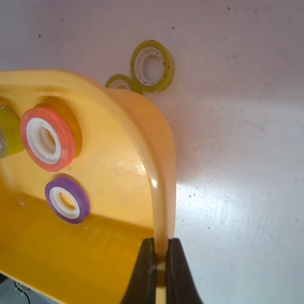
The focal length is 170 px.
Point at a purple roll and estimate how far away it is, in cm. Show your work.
Pixel: (82, 204)
Edge pixels: (50, 182), (85, 218)
Span in the image = sqrt((85 - 50)**2 + (218 - 182)**2) = 50 px
Real span ~ 5.4 cm
Depth = focal length * real span / span in the image = 170 * 5.4 / 50 = 18.4 cm
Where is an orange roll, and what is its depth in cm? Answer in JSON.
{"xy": [69, 137], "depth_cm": 15.3}
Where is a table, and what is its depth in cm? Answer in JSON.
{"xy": [299, 157], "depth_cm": 16.8}
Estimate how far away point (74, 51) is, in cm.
23.8
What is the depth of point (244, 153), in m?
0.18
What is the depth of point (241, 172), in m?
0.19
